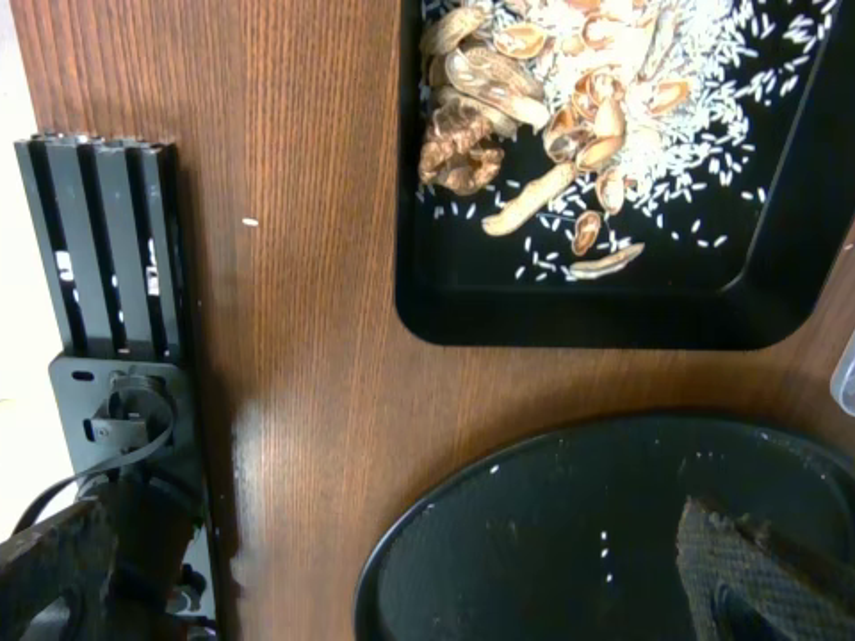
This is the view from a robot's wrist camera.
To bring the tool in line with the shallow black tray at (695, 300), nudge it right.
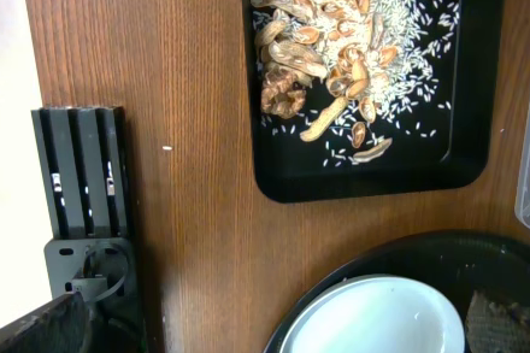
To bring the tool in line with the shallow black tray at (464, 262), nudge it right.
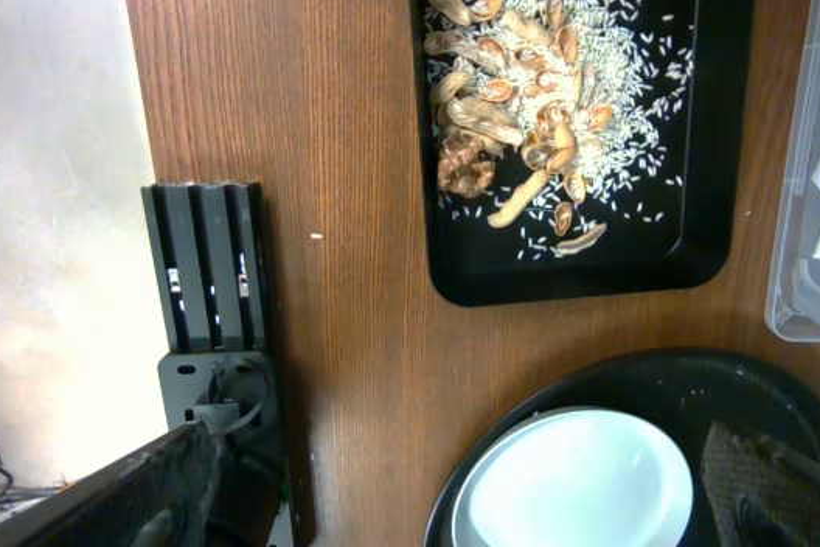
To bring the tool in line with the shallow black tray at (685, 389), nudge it right.
